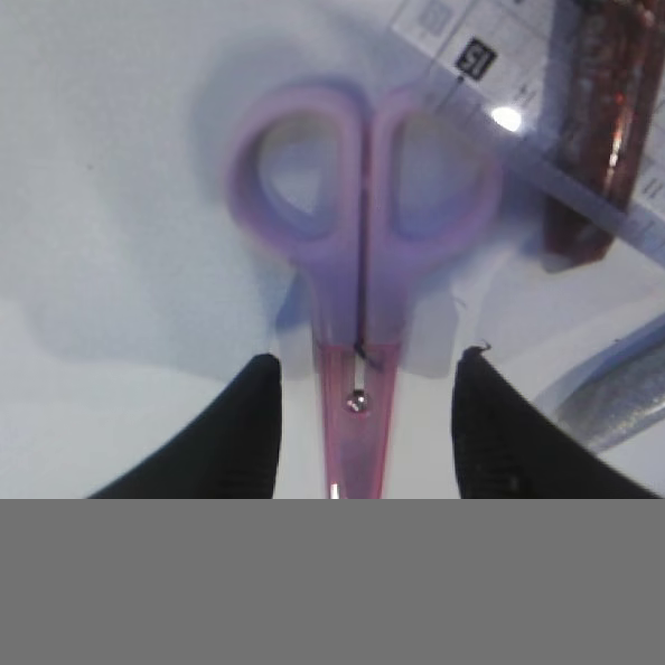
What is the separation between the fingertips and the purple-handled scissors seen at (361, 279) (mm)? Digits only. 26
